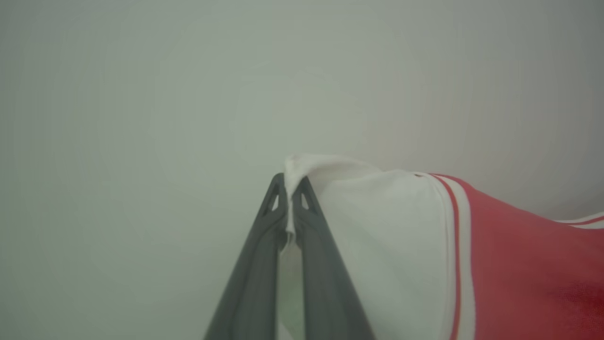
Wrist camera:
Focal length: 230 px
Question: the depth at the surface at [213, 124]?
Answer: About 26.3 cm from the camera.

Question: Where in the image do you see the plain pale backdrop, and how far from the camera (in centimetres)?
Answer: [141, 117], 25.4 cm

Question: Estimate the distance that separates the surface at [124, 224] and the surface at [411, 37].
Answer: Just about 38.3 cm.

